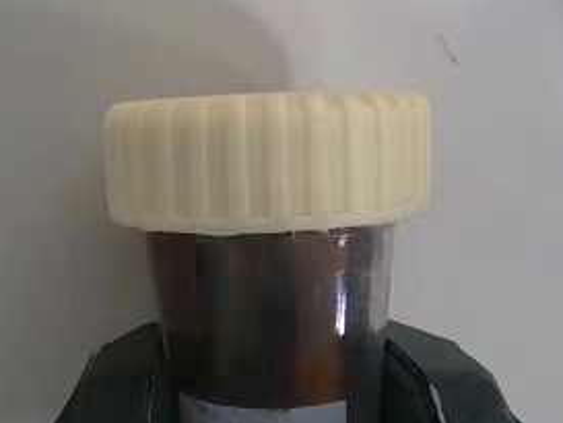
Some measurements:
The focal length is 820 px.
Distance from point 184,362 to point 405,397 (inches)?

The distance is about 0.9 inches.

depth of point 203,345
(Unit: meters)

It's 0.080 meters away.

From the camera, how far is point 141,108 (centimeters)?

Somewhere near 7.9 centimeters.

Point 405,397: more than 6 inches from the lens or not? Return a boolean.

False

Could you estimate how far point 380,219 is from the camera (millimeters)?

I'd estimate 80 millimeters.

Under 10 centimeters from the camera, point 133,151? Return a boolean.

True

